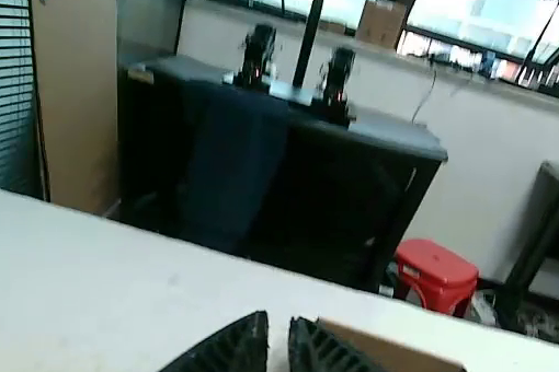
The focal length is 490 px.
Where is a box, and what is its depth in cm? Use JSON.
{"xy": [381, 24], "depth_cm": 196.1}
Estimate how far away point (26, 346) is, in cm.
41.8
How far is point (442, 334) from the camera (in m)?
0.609
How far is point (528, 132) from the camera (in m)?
2.131
